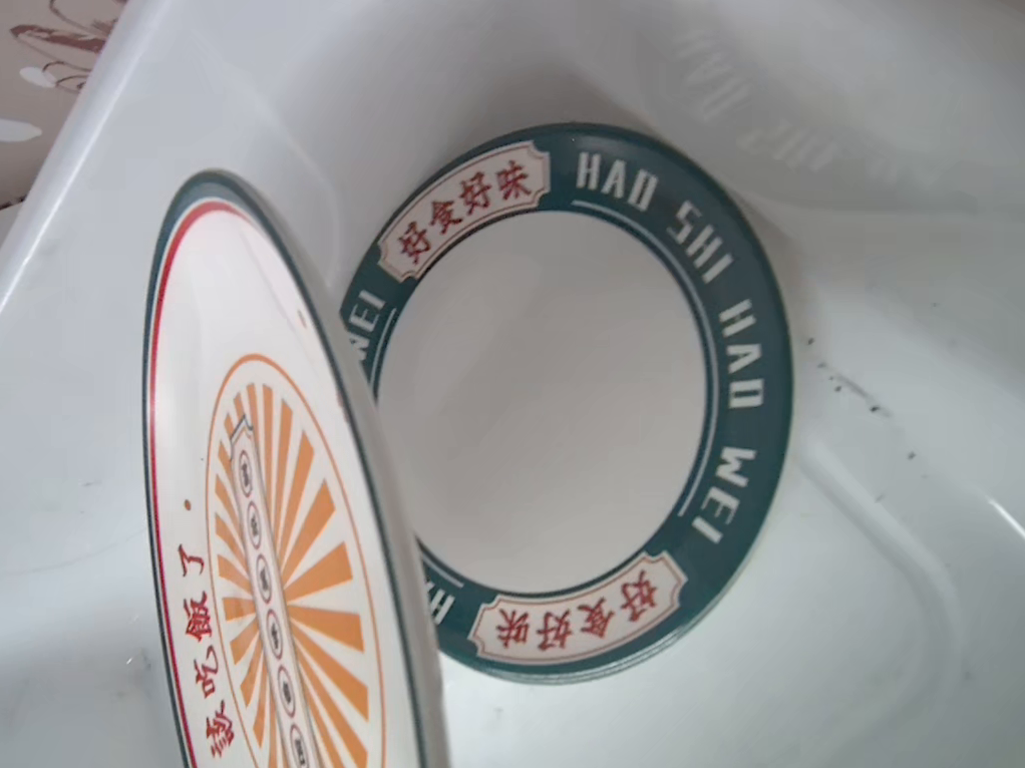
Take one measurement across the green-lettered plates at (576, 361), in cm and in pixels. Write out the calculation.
Real span ≈ 17.2 cm
Edge pixels: (505, 136), (667, 647)
Span in the image = sqrt((667 - 505)^2 + (647 - 136)^2) = 536 px
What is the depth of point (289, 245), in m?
0.100
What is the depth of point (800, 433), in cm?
21.4
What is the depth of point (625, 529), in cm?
22.4
